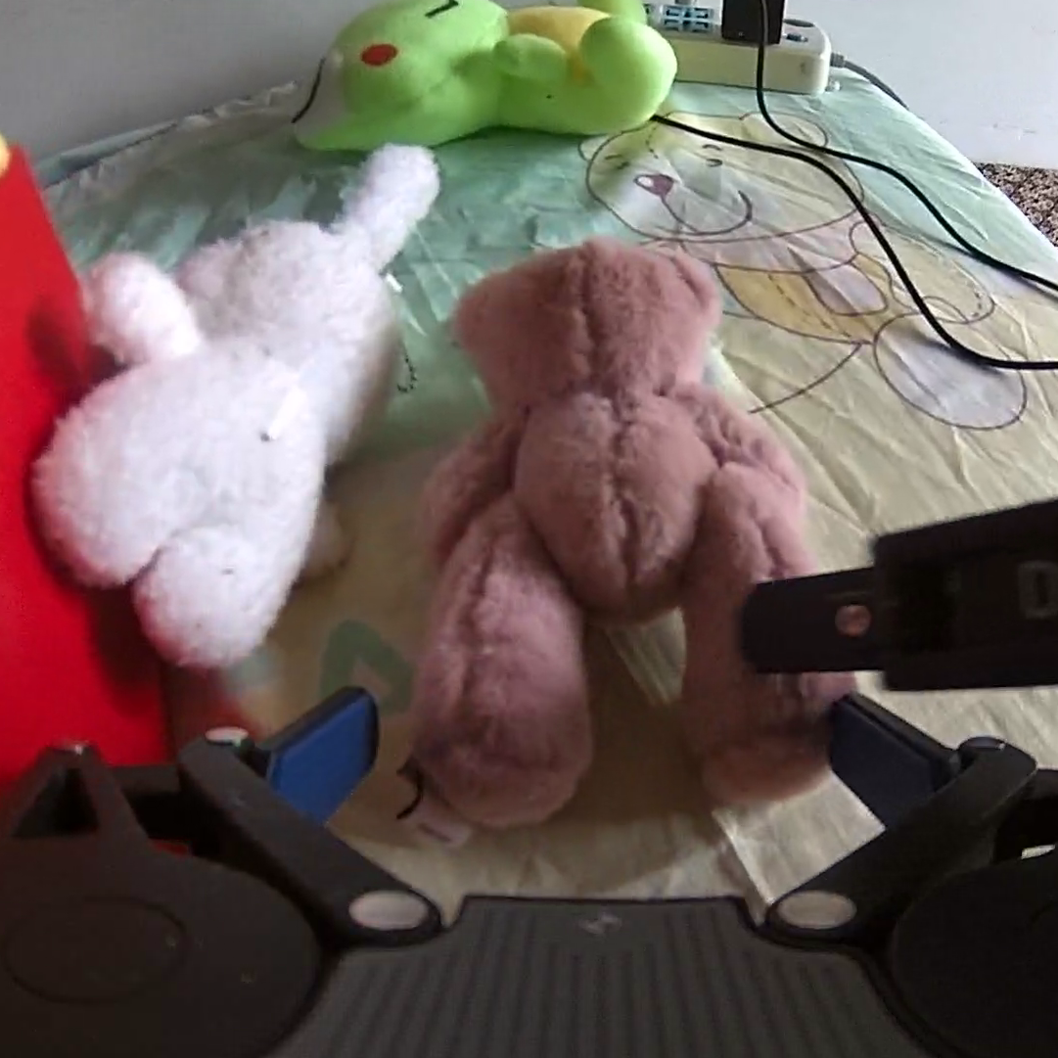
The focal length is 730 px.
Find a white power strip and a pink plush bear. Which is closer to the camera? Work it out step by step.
White power strip: pixel (800, 65), depth ≈ 38.0 cm
Pink plush bear: pixel (584, 456), depth ≈ 16.8 cm
Compare the depths: 16.8 < 38.0
Closer to the camera: pink plush bear
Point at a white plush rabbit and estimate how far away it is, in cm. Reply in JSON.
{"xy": [223, 417], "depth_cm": 14.6}
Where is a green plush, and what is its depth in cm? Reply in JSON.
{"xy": [485, 67], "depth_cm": 29.5}
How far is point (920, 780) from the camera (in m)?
0.096
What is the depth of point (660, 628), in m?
0.190
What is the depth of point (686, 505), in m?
0.165
